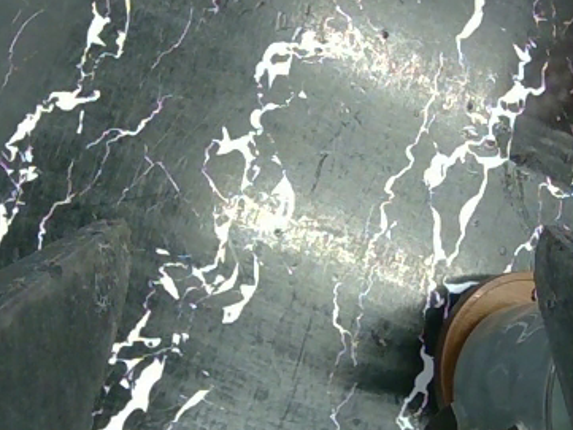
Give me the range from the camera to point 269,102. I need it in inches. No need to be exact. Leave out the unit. 14
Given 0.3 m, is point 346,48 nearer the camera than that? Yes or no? no
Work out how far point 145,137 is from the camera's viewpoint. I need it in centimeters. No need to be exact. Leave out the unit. 34
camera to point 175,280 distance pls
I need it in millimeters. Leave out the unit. 339
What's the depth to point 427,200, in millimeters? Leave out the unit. 372
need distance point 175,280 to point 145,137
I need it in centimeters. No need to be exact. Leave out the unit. 7
